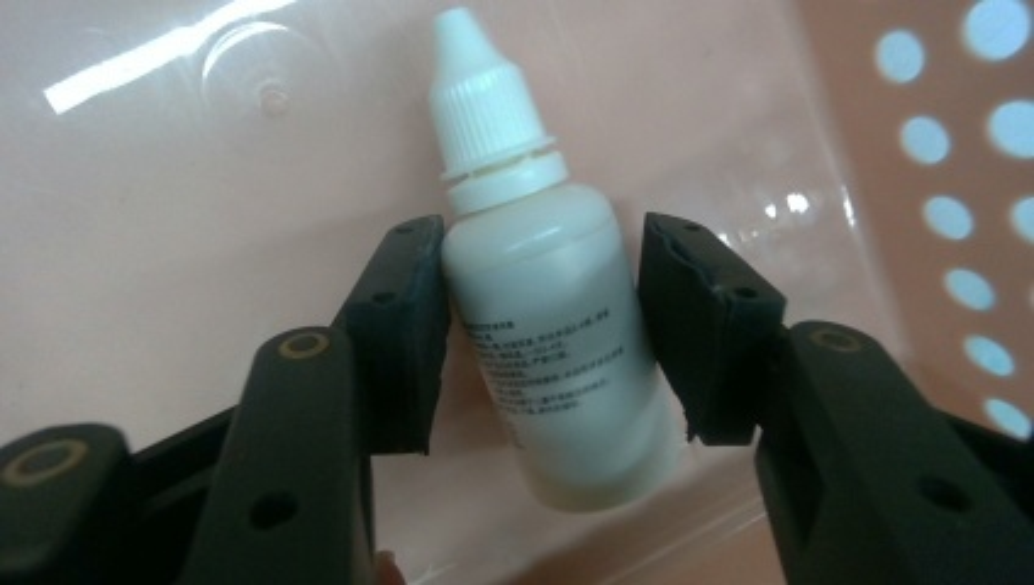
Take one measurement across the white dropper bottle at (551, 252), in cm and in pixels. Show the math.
Physical size ≈ 2.9 cm
Edges: (450, 281), (619, 233)
Size in pixels = sqrt((619 - 450)^2 + (281 - 233)^2) = 176 px
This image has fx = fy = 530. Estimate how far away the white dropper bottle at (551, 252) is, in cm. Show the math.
Depth = focal length * physical size / size in pixels = 530 * 2.9 / 176 = 8.7 cm
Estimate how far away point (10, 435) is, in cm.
10.5
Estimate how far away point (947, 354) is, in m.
0.11
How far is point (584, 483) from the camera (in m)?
0.09
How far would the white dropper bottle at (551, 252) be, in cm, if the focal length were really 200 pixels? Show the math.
Depth = focal length * physical size / size in pixels = 200 * 2.9 / 176 = 3.3 cm
